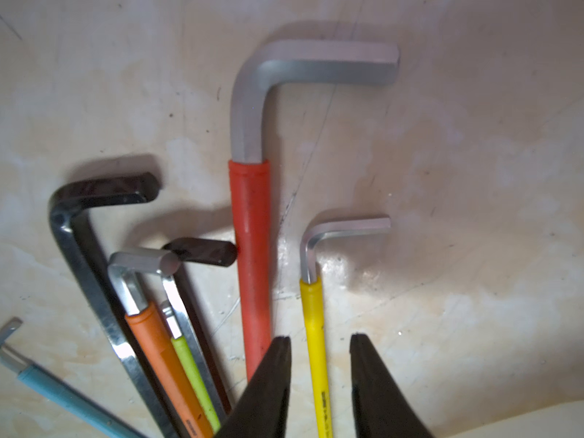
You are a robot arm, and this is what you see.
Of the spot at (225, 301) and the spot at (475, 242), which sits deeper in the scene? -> The spot at (225, 301).
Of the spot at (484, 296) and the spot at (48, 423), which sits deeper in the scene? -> The spot at (48, 423).
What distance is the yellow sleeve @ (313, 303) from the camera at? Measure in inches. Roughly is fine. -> About 4 inches.
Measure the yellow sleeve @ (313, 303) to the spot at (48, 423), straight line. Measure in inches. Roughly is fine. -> About 8 inches.
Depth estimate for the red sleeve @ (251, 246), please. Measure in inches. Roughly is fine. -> About 4 inches.
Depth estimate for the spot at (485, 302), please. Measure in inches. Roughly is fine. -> About 4 inches.
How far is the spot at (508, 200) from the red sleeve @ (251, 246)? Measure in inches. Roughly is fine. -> About 4 inches.
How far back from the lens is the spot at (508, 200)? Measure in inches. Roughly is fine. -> About 3 inches.
